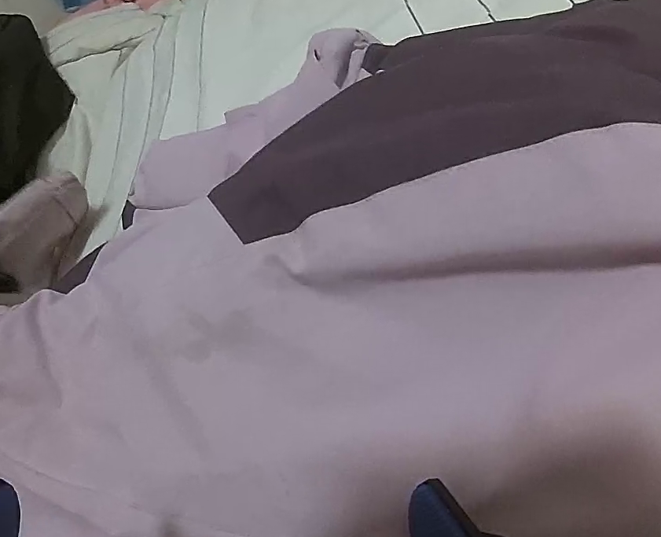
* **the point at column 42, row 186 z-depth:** 41.7 cm
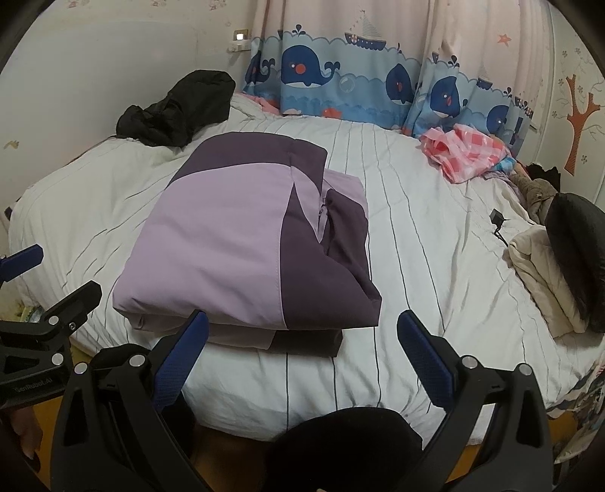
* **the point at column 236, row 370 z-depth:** 21.3 cm
